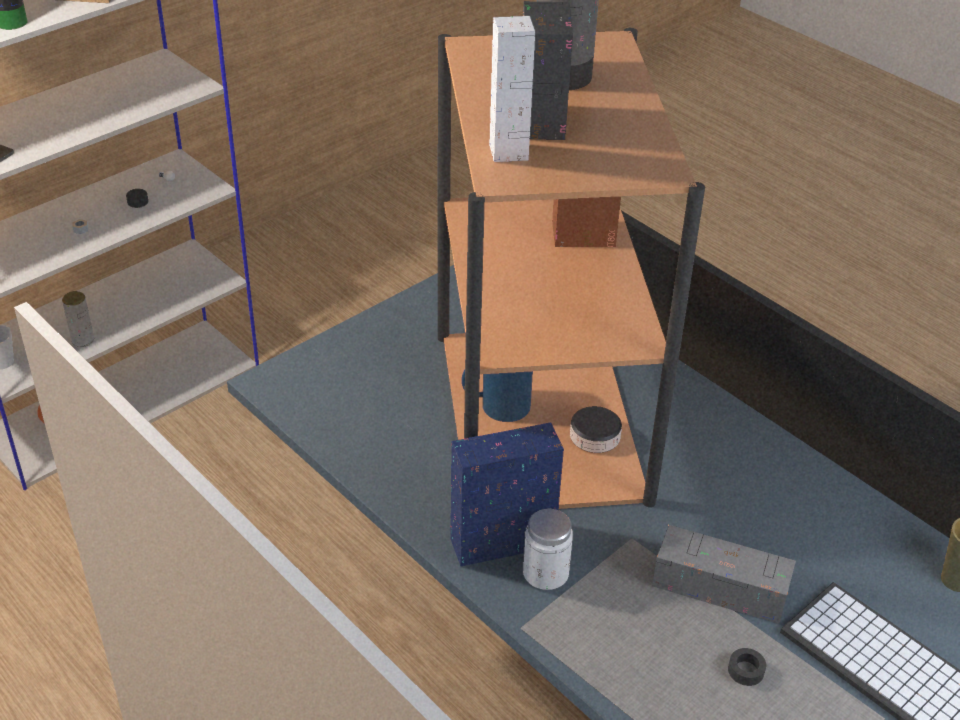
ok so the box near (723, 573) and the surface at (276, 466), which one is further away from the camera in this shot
the surface at (276, 466)
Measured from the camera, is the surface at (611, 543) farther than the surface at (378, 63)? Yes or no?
no
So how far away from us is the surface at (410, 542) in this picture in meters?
2.07 m
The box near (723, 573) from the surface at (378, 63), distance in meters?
2.55 m
